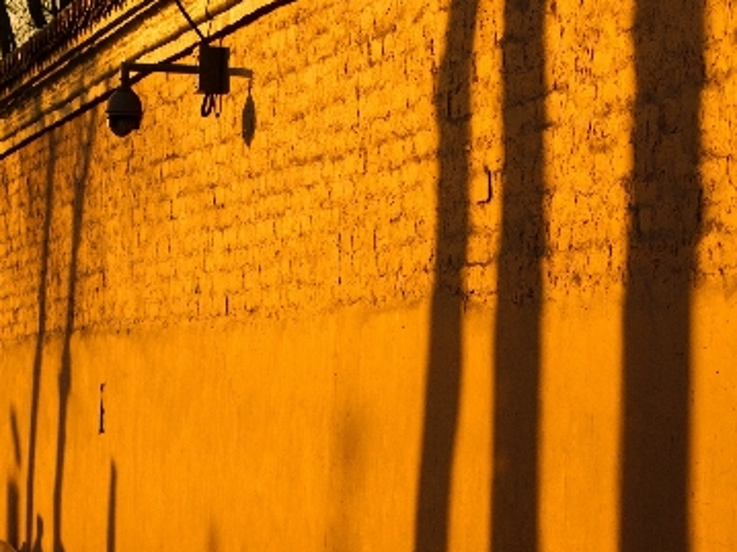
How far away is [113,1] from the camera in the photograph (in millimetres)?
17990

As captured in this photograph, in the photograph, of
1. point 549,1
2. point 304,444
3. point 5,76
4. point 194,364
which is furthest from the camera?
point 5,76

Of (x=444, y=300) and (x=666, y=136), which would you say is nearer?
(x=666, y=136)

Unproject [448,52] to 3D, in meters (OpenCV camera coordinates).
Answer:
(0.34, -0.94, 11.35)

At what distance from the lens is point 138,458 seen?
695 inches

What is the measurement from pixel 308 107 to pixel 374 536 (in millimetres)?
2479

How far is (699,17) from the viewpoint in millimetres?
8766

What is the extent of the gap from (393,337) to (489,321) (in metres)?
1.34

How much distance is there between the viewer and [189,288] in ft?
53.2

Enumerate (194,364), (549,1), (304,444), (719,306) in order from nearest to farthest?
1. (719,306)
2. (549,1)
3. (304,444)
4. (194,364)

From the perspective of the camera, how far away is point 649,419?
9082mm

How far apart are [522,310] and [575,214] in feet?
2.21

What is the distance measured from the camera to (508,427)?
34.5ft

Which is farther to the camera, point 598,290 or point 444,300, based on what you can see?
point 444,300

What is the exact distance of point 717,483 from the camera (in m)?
8.51

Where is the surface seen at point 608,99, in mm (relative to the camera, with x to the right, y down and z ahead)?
(851, -626, 9524)

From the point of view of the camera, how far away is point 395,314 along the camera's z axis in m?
12.0

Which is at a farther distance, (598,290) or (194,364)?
(194,364)

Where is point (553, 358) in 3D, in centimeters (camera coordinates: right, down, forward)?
(69, 31, 1006)

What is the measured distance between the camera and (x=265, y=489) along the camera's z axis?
14.3 meters

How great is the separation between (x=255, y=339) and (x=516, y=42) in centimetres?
432

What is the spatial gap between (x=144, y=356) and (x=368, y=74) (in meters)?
5.35

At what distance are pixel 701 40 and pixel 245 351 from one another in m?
6.35
